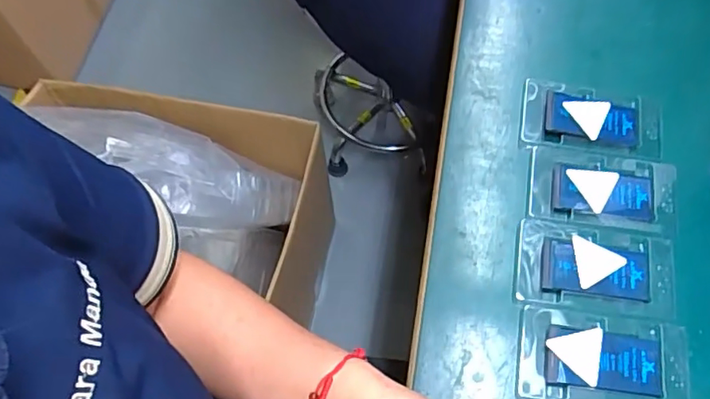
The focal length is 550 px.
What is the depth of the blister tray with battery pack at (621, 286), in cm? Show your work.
Opposite edges: (516, 260), (674, 276)
Actual span ≈ 12.9 cm
Apparent span = √((674 − 516)² + (276 − 260)²) = 159 px
Depth = focal length × actual span / apparent span = 550 × 12.9 / 159 = 44.6 cm
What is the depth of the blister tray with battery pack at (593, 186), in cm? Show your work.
Opposite edges: (528, 180), (674, 200)
Actual span ≈ 12.7 cm
Apparent span = √((674 − 528)² + (200 − 180)²) = 147 px
Depth = focal length × actual span / apparent span = 550 × 12.7 / 147 = 47.5 cm
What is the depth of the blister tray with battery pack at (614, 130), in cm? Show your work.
Opposite edges: (521, 111), (661, 125)
Actual span ≈ 12.9 cm
Apparent span = √((661 − 521)² + (125 − 111)²) = 141 px
Depth = focal length × actual span / apparent span = 550 × 12.9 / 141 = 50.3 cm
